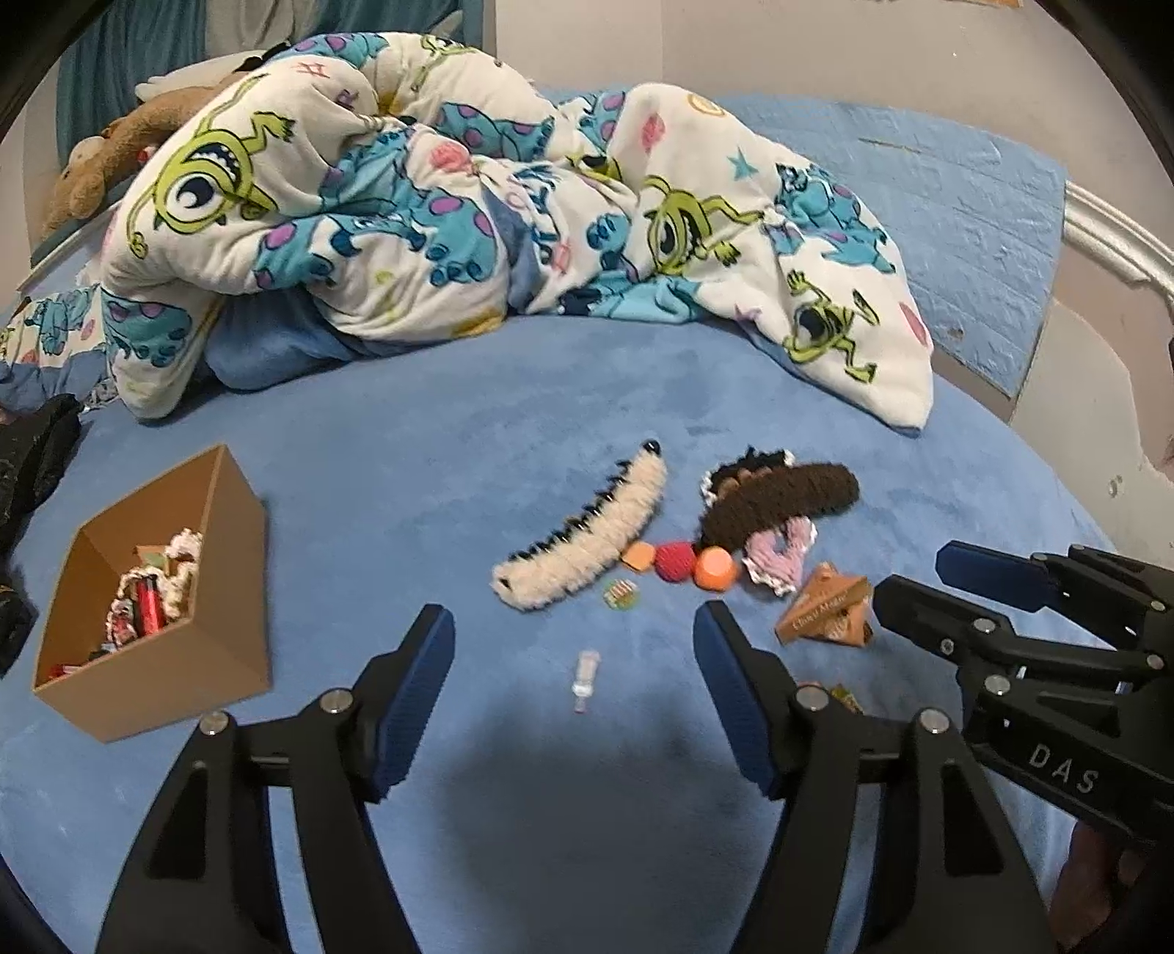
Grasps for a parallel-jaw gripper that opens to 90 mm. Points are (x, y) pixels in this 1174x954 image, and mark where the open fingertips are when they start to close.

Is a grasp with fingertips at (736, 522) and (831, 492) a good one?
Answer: No

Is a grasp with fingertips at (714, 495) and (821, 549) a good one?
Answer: Yes

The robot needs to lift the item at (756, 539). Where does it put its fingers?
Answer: [[710, 493], [821, 563]]

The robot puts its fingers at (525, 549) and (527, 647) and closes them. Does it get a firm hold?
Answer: No

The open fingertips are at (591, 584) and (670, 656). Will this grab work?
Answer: No

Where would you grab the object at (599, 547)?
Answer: [[532, 532], [668, 556]]

